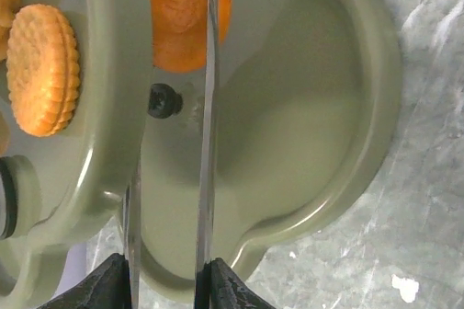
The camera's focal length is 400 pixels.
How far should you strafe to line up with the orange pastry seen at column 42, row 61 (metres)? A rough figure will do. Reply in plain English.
Centering the tool tip on the orange pastry seen at column 42, row 61 calls for a sideways translation of 0.05 m to the left.
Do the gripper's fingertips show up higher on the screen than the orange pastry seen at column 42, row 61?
No.
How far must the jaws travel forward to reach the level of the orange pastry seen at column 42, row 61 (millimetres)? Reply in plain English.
Only counting the approach direction, the orange pastry seen at column 42, row 61 is forward of the fingertip plane by 51 mm.
